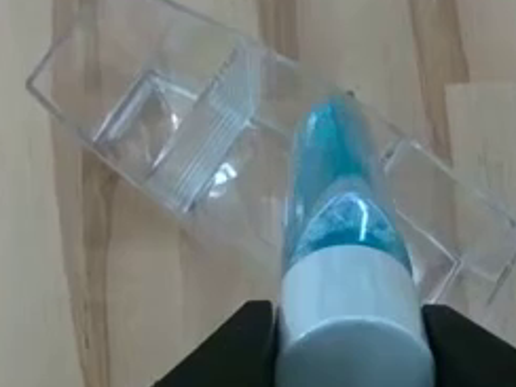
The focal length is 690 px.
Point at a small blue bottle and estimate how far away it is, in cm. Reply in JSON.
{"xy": [354, 354], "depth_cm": 9.0}
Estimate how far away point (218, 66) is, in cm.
33.2
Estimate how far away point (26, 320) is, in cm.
30.8
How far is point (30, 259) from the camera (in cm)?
31.3
